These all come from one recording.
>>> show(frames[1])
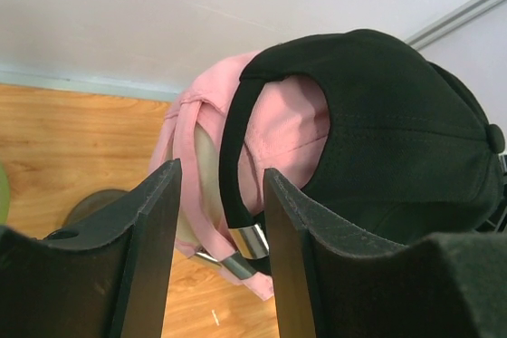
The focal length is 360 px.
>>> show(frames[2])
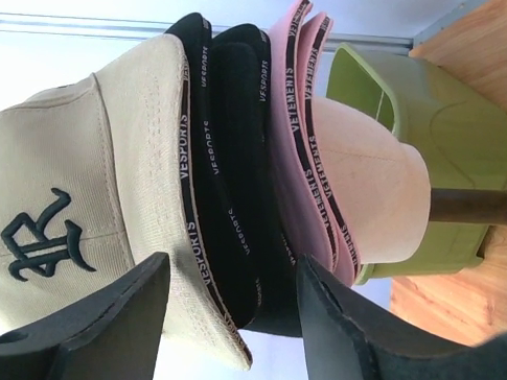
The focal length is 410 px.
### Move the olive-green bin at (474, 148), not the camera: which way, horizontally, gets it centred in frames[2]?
left

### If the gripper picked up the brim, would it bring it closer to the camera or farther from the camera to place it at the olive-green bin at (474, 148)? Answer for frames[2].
farther

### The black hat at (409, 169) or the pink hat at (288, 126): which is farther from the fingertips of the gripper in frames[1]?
black hat

